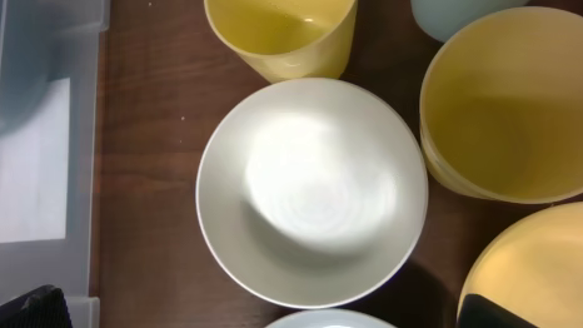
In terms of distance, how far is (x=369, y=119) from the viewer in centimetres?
22.7

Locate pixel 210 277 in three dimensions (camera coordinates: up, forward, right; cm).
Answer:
(-7.3, 25.7, -5.2)

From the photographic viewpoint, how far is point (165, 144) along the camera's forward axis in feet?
0.921

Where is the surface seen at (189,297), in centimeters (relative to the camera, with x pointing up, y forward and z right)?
(-8.7, 25.8, -6.7)

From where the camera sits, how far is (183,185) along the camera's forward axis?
273mm

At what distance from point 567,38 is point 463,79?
1.77 inches

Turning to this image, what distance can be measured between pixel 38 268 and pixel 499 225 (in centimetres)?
30.6

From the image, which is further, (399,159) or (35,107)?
(35,107)

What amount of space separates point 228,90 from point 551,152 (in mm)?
188

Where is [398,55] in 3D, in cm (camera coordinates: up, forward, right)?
(6.7, 26.1, 6.6)

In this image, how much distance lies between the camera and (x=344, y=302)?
194mm

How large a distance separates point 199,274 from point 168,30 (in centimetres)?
17.8

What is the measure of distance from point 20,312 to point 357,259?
0.183 meters

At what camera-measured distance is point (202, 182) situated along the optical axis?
0.221 metres

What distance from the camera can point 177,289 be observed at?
26.0 cm

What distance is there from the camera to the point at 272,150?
0.843ft

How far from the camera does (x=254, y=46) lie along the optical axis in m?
0.243

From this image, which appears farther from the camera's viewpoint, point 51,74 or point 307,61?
point 51,74

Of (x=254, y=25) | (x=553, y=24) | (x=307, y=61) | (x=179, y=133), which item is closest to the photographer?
(x=553, y=24)

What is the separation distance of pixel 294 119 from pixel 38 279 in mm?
219

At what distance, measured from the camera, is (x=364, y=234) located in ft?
0.787

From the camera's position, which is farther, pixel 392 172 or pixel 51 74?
pixel 51 74

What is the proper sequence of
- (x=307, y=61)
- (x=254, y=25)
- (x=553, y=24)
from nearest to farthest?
(x=553, y=24) → (x=307, y=61) → (x=254, y=25)
